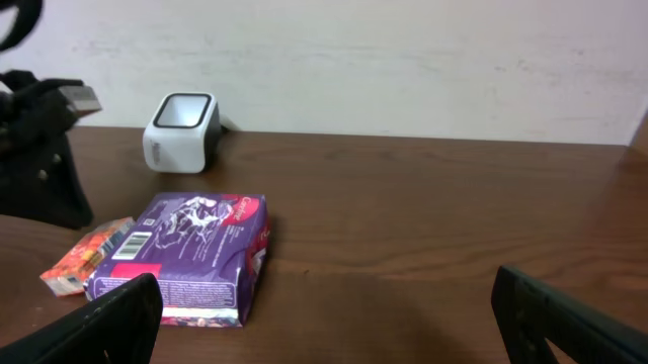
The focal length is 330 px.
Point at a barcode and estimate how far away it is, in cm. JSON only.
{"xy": [129, 249], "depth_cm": 26.3}
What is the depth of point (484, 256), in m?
0.344
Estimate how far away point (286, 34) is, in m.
0.523
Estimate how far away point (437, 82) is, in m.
0.552
